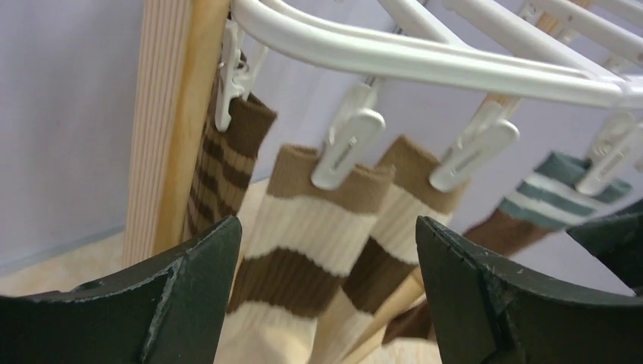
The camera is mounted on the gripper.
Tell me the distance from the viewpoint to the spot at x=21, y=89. About 30.9 cm
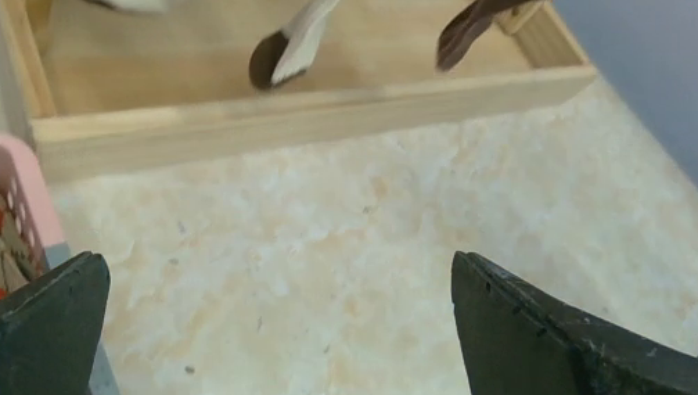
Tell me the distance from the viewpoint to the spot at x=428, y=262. About 48.6 cm
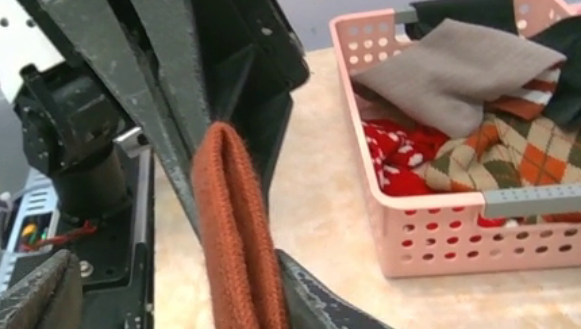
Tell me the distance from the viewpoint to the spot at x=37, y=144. About 42.7 cm
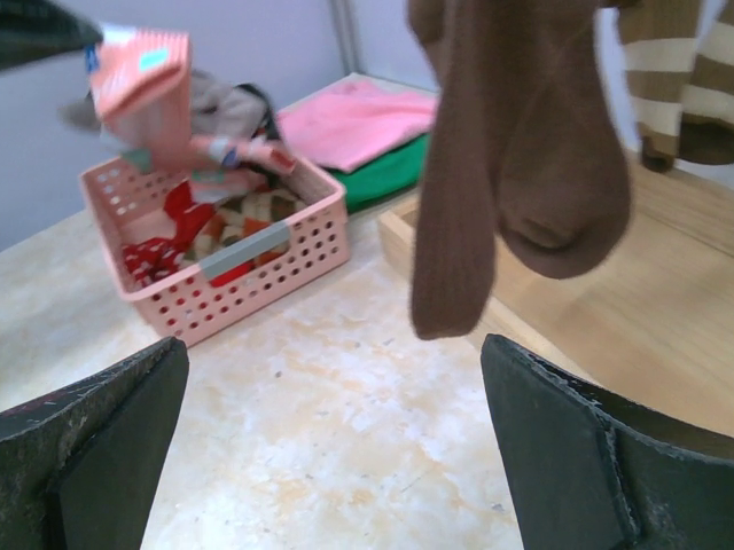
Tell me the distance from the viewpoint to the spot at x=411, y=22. About 24.0 cm
